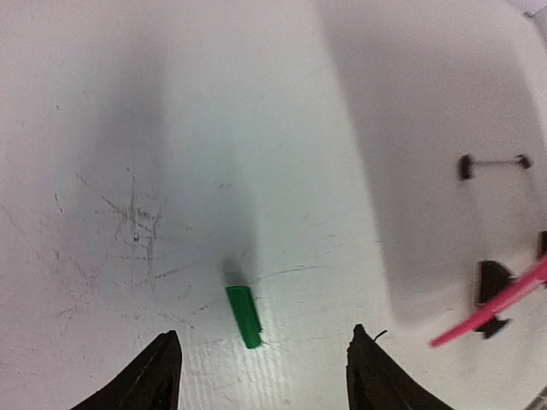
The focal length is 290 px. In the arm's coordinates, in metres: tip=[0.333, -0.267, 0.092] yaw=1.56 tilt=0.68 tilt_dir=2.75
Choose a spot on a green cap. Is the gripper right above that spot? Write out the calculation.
Green cap: pixel (240, 295)
Where the gripper would land: (231, 308)
Gap right in the image ≈ 0.005 m
Gap up in the image ≈ 0.009 m
Image right, in the arm's axes = (cos(yaw), sin(yaw)) = (cos(1.56), sin(1.56)) = (0.011, 1.000)
Image up, in the arm's axes = (-sin(yaw), cos(yaw)) = (-1.000, 0.011)
Move = gap right × image right + gap up × image up = 0.005 × (0.011, 1.000) + 0.009 × (-1.000, 0.011) = (-0.009, 0.005) m
New position = tip + move = (0.333, -0.267) + (-0.009, 0.005) = (0.324, -0.262) m
Distance to move = √((-0.009)² + 0.005²) = 0.010 m
Lined up (within 0.02 m)? 0.010 < 0.02, so yes
